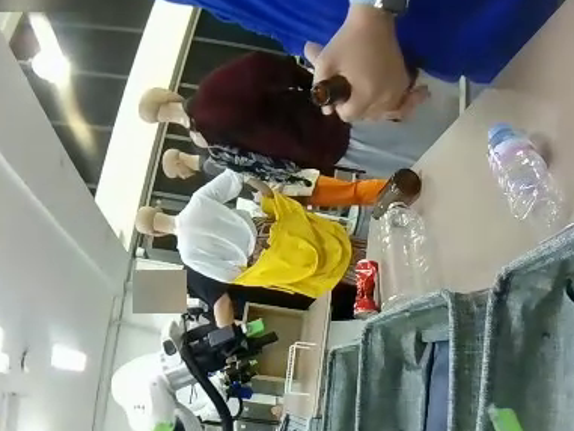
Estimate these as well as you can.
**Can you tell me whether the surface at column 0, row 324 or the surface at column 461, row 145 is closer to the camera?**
the surface at column 461, row 145

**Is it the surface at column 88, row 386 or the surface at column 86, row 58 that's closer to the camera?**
the surface at column 88, row 386

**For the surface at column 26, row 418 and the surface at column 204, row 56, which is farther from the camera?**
the surface at column 204, row 56

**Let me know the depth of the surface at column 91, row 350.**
4.89 m

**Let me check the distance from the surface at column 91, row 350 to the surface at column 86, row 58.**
3.18 m

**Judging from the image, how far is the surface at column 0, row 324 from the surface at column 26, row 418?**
0.82 m

